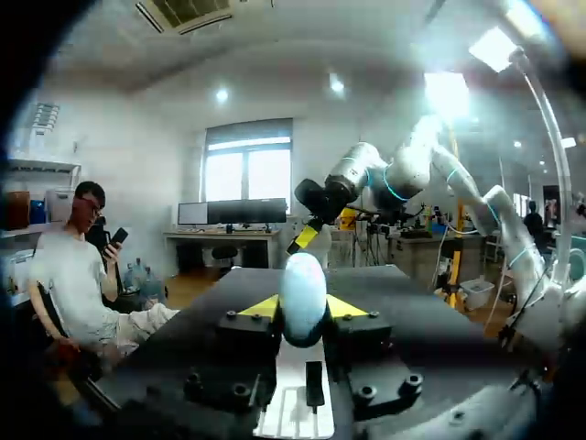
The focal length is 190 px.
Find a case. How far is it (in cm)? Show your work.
Pixel: (302, 299)
Edges: (279, 299), (326, 299)
Span in pixels = 326 - 279 = 47 px
Real span ≈ 2.5 cm
Distance = focal length · real span / span in pixels = 190 · 2.5 / 47 = 10.1 cm
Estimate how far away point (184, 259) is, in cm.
258.5
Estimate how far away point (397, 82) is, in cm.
217.9
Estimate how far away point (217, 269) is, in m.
2.826
